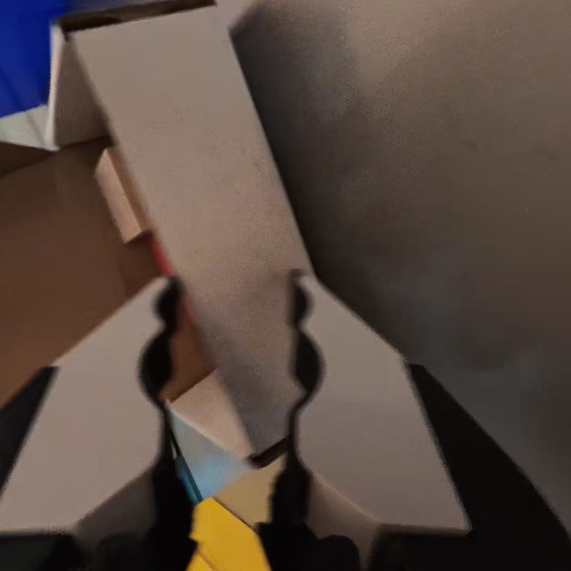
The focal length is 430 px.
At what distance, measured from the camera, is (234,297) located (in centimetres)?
14.3

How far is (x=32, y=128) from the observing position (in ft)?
1.449

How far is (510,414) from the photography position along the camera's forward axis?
13.4cm

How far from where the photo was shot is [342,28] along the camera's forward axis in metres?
0.130

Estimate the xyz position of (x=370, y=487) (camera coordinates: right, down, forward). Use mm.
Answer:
(13, 33, 68)

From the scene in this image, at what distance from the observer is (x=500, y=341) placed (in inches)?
5.03

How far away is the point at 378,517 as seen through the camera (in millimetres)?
63

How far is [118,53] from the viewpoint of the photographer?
0.123m

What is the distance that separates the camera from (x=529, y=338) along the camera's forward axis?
0.121 m

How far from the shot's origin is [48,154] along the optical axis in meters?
0.210

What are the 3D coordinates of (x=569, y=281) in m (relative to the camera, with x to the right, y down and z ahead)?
(0.065, 0.000, 0.109)
